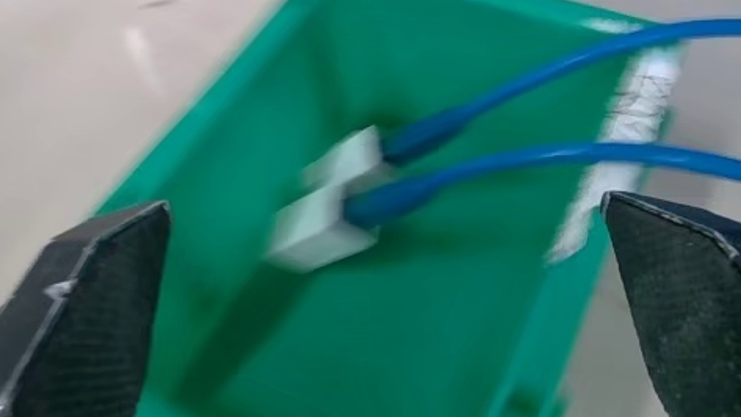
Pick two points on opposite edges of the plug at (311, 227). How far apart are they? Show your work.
Actual span ≈ 2.2 cm
Endpoints: (299, 202), (329, 262)
Span in pixels = √((329 - 299)² + (262 - 202)²) = 67 px
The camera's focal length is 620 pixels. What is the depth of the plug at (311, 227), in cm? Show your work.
Distance = focal length · actual span / span in pixels = 620 · 2.2 / 67 = 20.4 cm
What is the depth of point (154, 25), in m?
0.323
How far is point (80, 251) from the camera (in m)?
0.073
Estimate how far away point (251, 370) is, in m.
0.191
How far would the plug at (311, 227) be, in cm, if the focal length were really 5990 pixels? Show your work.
Distance = focal length · actual span / span in pixels = 5990 · 2.2 / 67 = 196.7 cm
